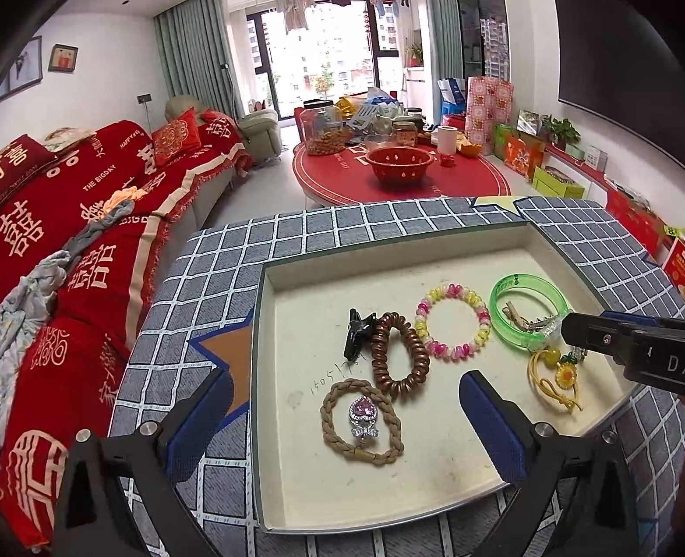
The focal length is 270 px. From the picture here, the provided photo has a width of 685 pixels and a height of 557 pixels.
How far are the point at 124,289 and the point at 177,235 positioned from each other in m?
0.41

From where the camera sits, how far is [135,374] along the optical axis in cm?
19.7

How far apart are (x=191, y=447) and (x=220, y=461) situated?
114mm

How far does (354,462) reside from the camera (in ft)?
0.45

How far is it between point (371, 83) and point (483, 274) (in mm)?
4692

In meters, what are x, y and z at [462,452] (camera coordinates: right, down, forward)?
(0.074, 0.107, 0.129)

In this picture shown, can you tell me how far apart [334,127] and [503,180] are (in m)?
0.66

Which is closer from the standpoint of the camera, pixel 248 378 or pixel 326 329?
pixel 248 378

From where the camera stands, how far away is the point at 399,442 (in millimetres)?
139

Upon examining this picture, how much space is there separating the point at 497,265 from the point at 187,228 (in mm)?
1235

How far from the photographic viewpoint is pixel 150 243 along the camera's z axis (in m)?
0.79

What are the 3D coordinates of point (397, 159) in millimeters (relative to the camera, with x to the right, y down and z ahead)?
(161, -351, 729)

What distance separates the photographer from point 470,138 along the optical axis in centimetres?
201.1

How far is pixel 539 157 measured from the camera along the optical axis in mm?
1567

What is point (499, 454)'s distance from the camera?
0.200 feet

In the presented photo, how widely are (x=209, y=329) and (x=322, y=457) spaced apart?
0.16 meters

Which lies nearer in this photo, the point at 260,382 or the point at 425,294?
the point at 260,382

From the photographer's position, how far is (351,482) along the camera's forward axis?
12.7cm

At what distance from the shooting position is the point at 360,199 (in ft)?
2.09

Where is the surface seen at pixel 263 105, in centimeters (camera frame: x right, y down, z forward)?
(-124.0, -275.5, 352.2)

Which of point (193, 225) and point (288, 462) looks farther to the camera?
point (193, 225)

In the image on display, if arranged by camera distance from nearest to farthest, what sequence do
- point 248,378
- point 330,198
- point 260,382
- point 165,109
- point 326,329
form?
point 260,382 → point 248,378 → point 326,329 → point 330,198 → point 165,109

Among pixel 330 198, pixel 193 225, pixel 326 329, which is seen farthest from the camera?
pixel 193 225
